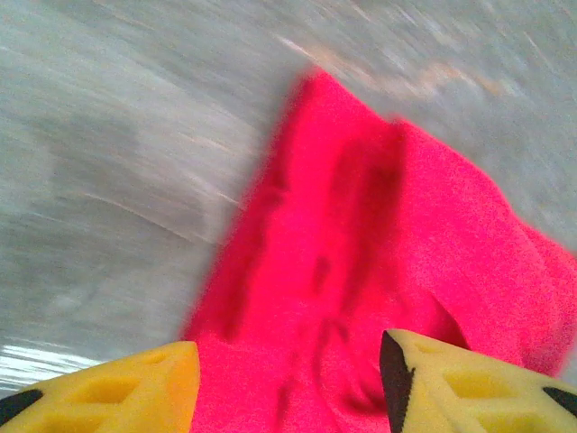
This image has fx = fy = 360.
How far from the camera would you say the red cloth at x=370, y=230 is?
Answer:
Relative to the camera, the red cloth sits at a depth of 18.2 cm.
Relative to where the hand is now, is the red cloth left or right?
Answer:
Relative to the end effector, the red cloth falls on the right.
